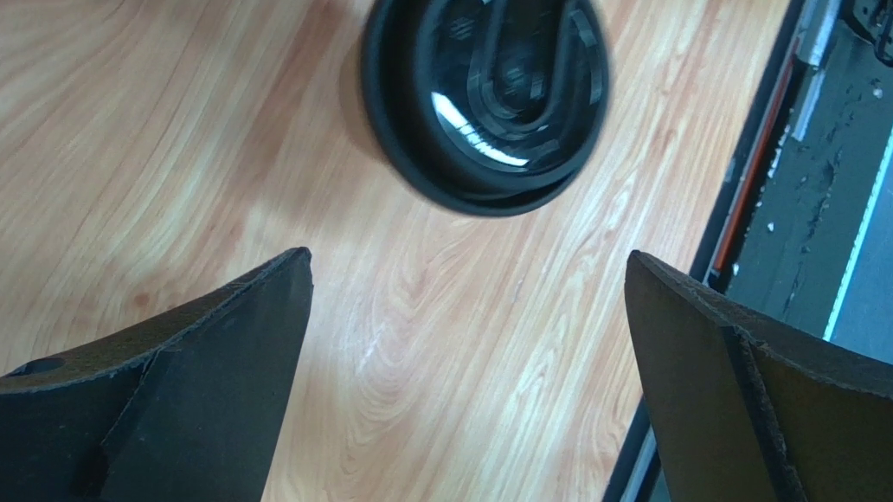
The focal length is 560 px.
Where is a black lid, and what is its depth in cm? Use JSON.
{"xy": [484, 48], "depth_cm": 16.3}
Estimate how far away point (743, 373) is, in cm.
8.5
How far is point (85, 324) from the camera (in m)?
0.211
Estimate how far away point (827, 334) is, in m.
0.429
